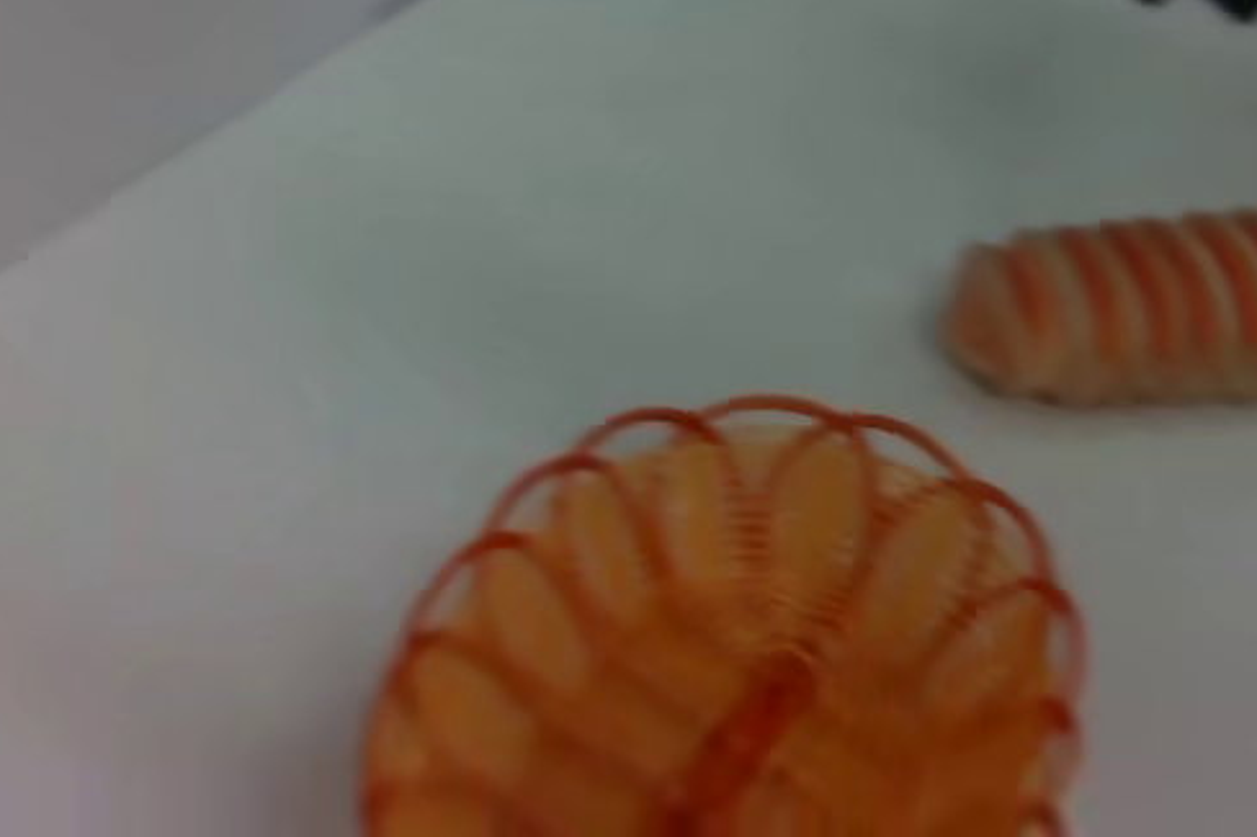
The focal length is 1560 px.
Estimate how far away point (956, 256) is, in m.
0.511
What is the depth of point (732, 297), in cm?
48.4
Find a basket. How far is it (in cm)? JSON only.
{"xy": [735, 658], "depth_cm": 36.7}
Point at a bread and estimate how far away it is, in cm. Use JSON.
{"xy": [1181, 302], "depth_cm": 43.9}
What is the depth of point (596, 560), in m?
0.362
